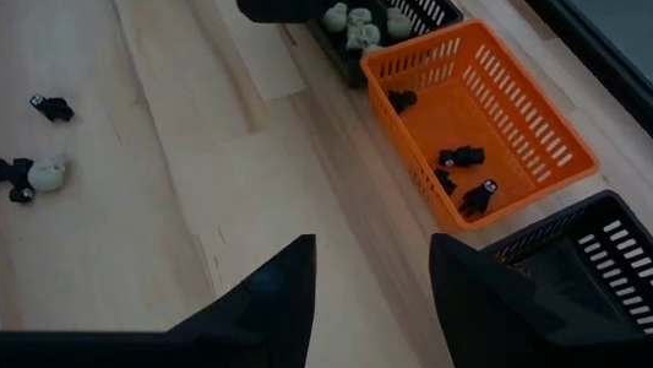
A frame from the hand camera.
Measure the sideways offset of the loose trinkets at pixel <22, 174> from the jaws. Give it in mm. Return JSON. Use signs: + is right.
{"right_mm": -257}

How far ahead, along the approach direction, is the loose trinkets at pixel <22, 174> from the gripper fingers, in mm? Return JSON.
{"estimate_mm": 198}

